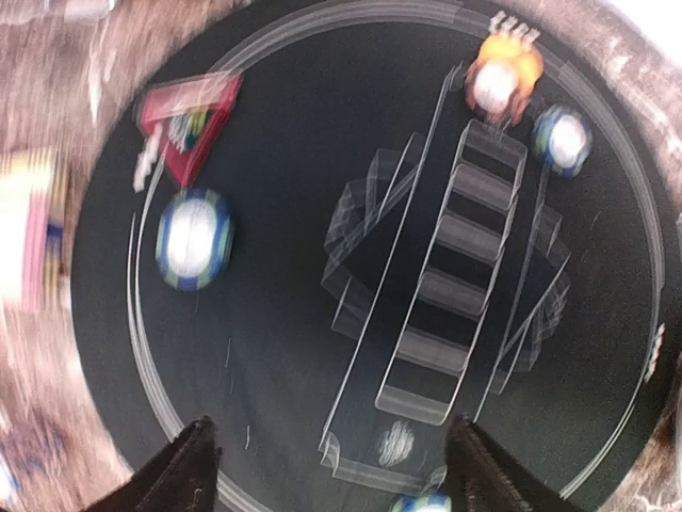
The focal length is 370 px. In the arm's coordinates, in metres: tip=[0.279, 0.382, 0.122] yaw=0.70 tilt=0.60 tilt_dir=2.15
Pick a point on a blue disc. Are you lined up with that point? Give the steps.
Blue disc: at (197, 223)
Where the gripper would land if lowered vertically: (318, 378)
Error right in the image ≈ -0.064 m
Error up in the image ≈ 0.082 m
Image right, in the arm's axes = (cos(yaw), sin(yaw)) = (cos(0.70), sin(0.70)) = (0.765, 0.644)
Image up, in the arm's axes = (-sin(yaw), cos(yaw)) = (-0.644, 0.765)
Move = error right · image right + error up · image up = -0.064 · (0.765, 0.644) + 0.082 · (-0.644, 0.765) = (-0.102, 0.022) m
Goal = tip + move = (0.279, 0.382) + (-0.102, 0.022) = (0.177, 0.404) m
Length of the move = √((-0.102)² + 0.022²) = 0.104 m
Lined up (within 0.02 m)? 0.104 ≥ 0.02, so no
